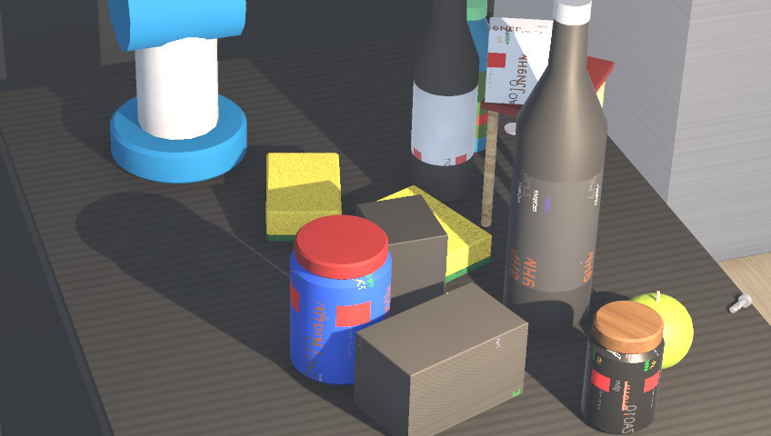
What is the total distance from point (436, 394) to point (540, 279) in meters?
0.17

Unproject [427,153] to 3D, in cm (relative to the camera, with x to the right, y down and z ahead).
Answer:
(4.0, -6.0, 187.3)

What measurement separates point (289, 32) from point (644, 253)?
22.21 inches

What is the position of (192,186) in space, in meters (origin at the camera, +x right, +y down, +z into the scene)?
(-0.184, -0.030, 1.907)

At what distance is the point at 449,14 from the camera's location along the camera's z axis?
1.80m

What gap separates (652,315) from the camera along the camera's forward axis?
1586 mm

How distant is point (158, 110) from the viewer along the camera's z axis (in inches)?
74.70

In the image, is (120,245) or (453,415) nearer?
(453,415)

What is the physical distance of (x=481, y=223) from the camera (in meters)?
1.86

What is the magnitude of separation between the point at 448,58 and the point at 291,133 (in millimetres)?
241

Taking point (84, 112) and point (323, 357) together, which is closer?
point (323, 357)

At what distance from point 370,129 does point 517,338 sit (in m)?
0.45

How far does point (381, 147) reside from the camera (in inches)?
77.85

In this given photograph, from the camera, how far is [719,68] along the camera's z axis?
2888 mm

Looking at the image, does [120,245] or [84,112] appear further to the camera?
[84,112]

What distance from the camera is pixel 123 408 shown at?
1623 millimetres

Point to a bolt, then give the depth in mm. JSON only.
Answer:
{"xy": [741, 302], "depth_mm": 1757}

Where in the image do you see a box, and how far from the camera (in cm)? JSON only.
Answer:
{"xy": [440, 362], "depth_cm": 156.7}

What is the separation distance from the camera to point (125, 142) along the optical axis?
1908mm
